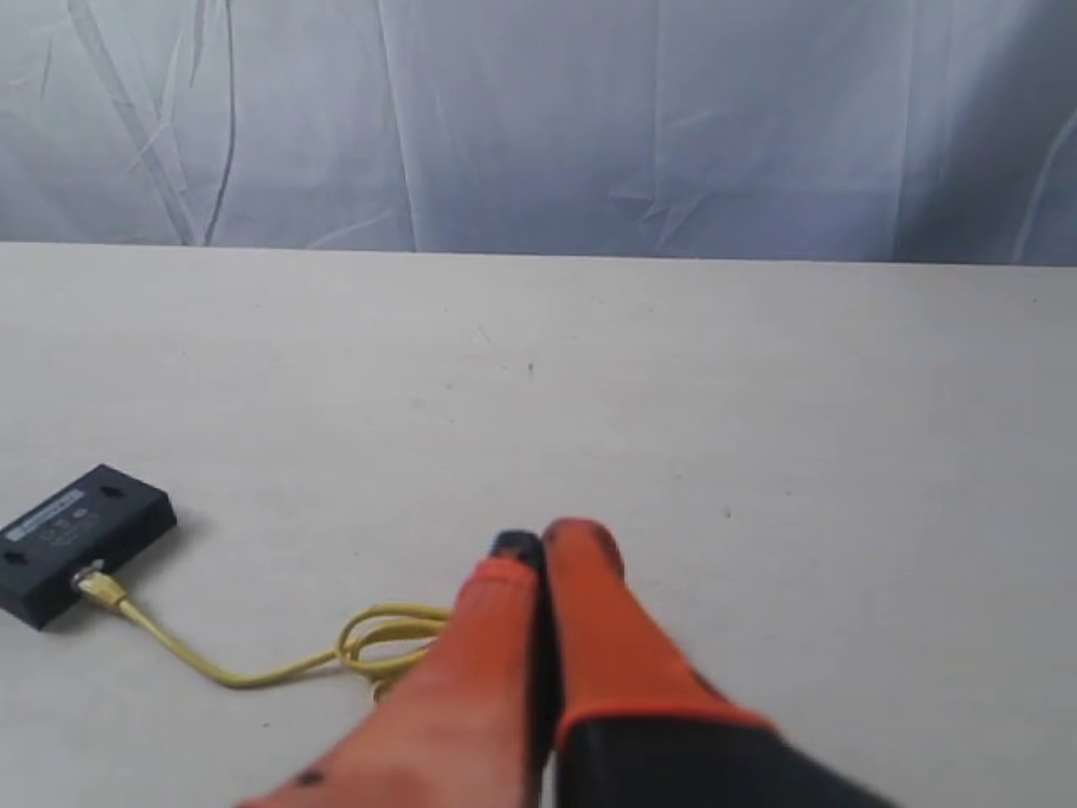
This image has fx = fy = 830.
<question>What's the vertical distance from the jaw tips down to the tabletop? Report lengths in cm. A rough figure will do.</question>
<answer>22 cm.</answer>
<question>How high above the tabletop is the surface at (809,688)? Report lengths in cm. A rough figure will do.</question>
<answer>0 cm.</answer>
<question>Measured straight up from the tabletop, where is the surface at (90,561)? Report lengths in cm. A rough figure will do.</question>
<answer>2 cm.</answer>
